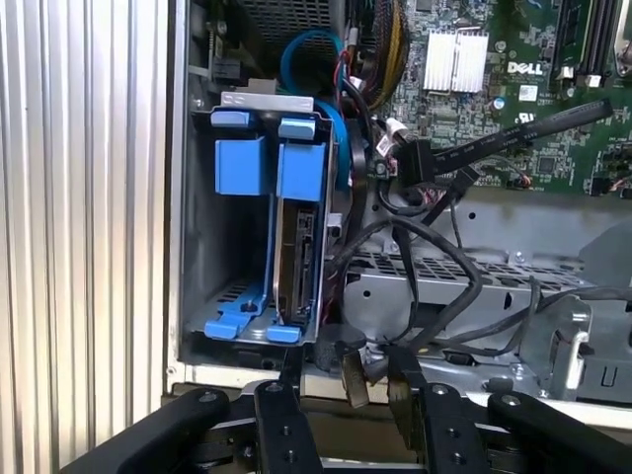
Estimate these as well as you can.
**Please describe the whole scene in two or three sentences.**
An open metal computer case contains a drive cage with blue plastic parts, a green circuit board and a number of loose cables. A ribbed, light-coloured surface lies along the left side of the view. The black gripper extends into the view from the bottom edge.

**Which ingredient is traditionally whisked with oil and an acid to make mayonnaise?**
Egg yolk

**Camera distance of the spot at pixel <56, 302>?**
0.371 m

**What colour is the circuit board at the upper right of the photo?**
The circuit board is green.

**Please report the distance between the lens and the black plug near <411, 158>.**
0.125 m

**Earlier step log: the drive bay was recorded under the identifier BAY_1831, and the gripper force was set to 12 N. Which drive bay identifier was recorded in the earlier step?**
BAY_1831

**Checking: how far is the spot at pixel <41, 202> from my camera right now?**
0.357 m

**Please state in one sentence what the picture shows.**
The picture shows the inside of an open computer case, viewed from above a black robotic gripper.

